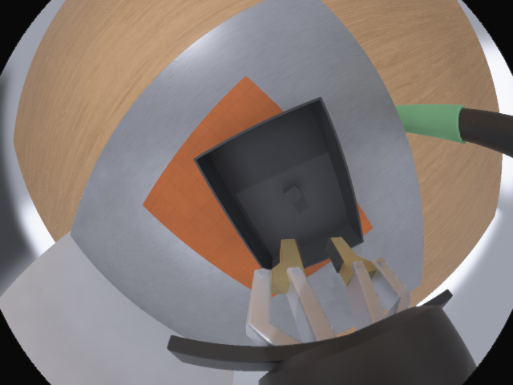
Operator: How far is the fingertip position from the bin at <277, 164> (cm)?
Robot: The gap is 15 cm.
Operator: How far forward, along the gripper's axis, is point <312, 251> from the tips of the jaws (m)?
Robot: 0.13 m ahead.
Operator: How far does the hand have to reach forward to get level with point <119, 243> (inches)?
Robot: It's 7 in.
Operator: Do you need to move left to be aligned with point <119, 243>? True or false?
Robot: True
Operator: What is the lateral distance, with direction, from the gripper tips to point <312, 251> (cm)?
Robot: About 6 cm to the right, I think.
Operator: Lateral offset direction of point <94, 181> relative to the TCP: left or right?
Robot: Point <94, 181>? left.
